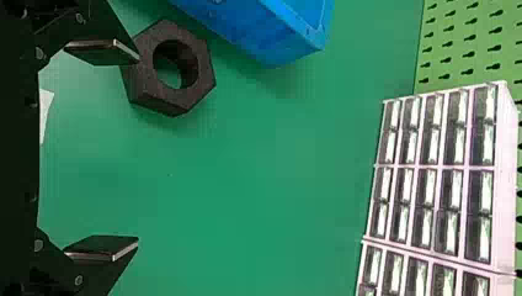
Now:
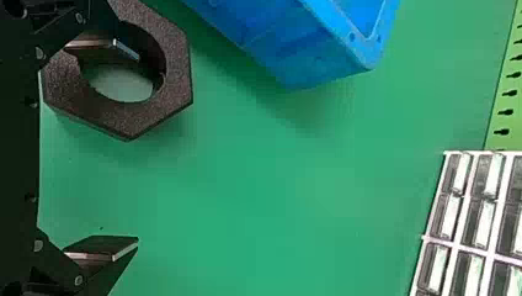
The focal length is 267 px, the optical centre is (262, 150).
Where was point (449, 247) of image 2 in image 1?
[392, 167]
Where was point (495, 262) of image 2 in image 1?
[419, 170]
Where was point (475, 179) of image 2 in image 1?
[404, 117]
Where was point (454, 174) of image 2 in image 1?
[391, 116]
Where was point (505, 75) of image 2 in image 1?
[423, 36]
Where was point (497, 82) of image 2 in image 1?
[418, 42]
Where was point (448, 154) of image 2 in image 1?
[386, 102]
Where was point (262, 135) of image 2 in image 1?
[254, 102]
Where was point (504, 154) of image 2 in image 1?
[420, 96]
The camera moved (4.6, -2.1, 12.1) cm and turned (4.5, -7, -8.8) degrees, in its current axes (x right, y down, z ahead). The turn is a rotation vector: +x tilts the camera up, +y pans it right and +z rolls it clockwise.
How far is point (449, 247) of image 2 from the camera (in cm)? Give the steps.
In image 1: (392, 167)
Lens distortion: small
With the camera's turn undone = (392, 167) rotated by (-4.5, 7, 8.8) degrees = (431, 214)
Disparity in y = 214 − 247 = -33 px
Pixels from centre = 214 − 150 = 64 px
Depth = (focal length × move down − pixels from centre × move ahead) / disparity = (267 × (-2.1) − 64 × 12.1) / (-33) = (-560.7 − 774.4) / (-33) = -1335.1 / (-33) = 40.5 cm
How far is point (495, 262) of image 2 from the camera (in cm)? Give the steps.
In image 1: (419, 170)
Lens distortion: small
With the camera's turn undone = (419, 170) rotated by (-4.5, 7, 8.8) degrees = (462, 223)
Disparity in y = 223 − 262 = -39 px
Pixels from centre = 223 − 150 = 73 px
Depth = (focal length × move down − pixels from centre × move ahead) / disparity = (267 × (-2.1) − 73 × 12.1) / (-39) = (-560.7 − 883.3) / (-39) = -1444 / (-39) = 37.0 cm
